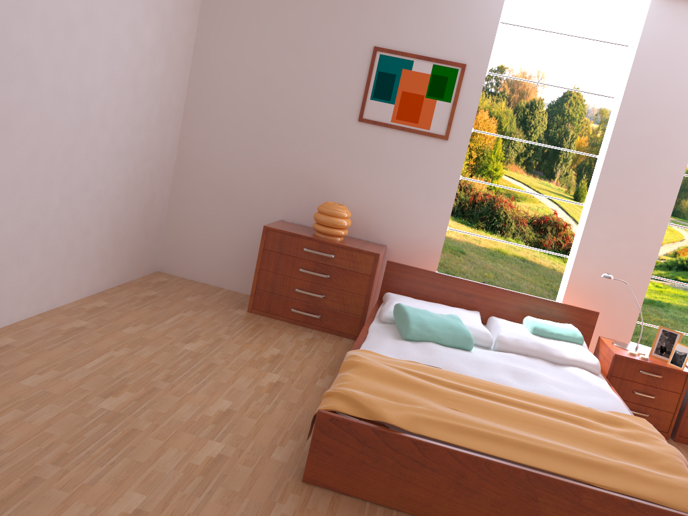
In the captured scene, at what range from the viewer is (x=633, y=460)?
2.31 m

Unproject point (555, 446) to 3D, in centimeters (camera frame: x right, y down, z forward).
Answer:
(80, 72, 226)

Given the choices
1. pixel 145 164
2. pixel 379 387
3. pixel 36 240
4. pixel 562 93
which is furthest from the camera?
pixel 562 93

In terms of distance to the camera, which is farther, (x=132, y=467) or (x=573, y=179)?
(x=573, y=179)

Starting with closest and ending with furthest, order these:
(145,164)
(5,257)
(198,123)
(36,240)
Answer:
(5,257) < (36,240) < (145,164) < (198,123)

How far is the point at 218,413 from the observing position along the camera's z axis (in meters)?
2.64

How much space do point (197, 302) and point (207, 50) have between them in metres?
1.82

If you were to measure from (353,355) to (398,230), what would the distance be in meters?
1.73

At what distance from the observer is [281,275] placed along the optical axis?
4.06 metres

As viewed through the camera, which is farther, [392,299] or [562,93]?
[562,93]

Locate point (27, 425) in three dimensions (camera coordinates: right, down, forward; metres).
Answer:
(-1.19, 0.63, 2.24)

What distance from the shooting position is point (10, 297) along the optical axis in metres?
3.04

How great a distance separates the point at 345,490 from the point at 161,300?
2.21 m

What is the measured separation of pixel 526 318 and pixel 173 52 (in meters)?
2.95

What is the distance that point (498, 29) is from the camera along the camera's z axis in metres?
5.88

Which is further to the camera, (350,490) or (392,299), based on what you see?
(392,299)

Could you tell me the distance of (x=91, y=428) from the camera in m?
2.31

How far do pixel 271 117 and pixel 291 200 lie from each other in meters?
0.61

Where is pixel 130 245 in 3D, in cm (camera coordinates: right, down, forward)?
(-148, -9, 413)

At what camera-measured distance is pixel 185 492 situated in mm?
2050

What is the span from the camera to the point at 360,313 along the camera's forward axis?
401cm

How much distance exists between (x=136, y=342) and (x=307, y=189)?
1716 millimetres

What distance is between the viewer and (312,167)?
14.2ft
